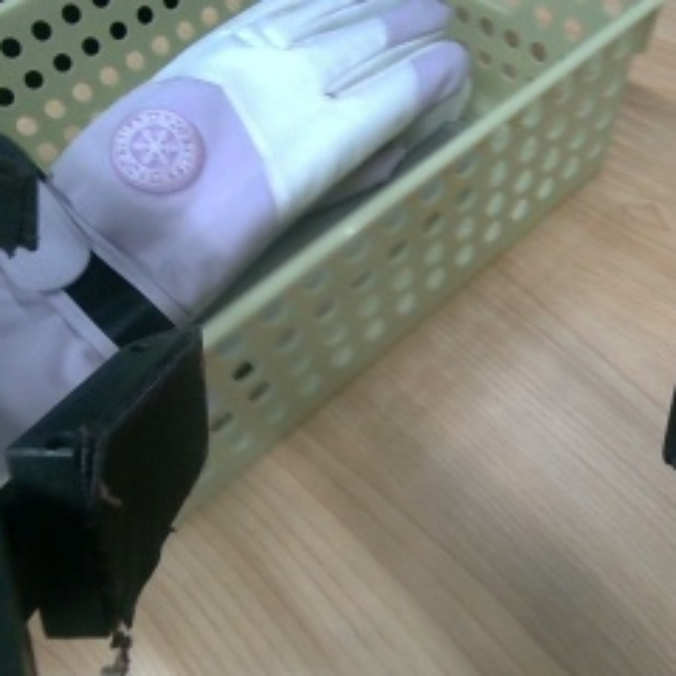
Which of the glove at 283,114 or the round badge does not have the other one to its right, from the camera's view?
The glove

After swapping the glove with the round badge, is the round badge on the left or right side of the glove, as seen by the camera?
Right

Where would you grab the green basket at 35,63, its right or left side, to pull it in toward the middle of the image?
Right

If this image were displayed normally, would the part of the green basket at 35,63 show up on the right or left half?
Left

